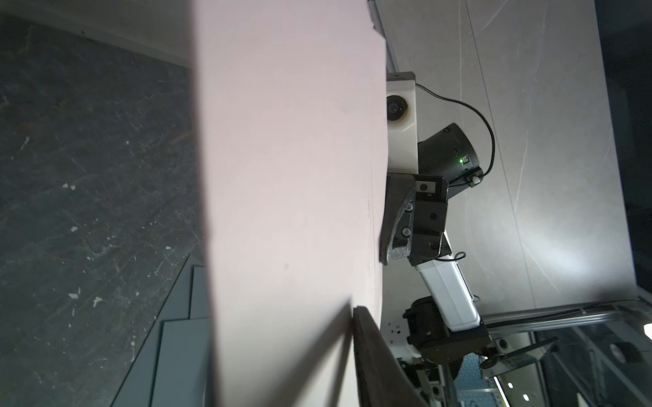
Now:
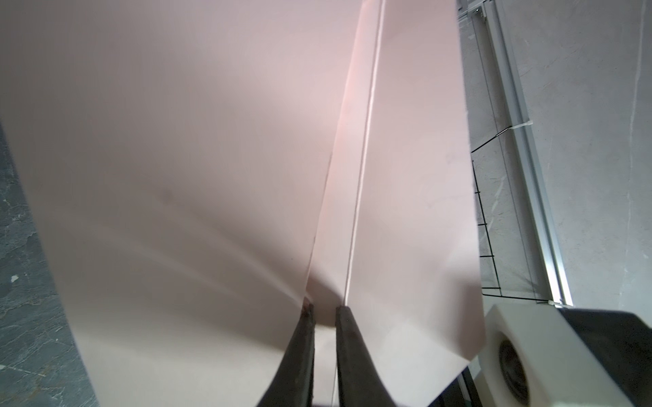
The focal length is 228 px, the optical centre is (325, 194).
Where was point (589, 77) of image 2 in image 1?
[437, 67]
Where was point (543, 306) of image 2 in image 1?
moved
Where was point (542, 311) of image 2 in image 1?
moved
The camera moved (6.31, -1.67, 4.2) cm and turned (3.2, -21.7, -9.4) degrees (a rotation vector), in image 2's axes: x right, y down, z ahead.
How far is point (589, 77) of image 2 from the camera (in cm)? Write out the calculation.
In image 1: (437, 67)
Lens distortion: small, but non-square pixels can throw off triangulation
Depth ≈ 43.7 cm
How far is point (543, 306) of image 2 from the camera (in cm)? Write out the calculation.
In image 1: it moved, so can't triangulate
Depth ≈ 7.7 cm
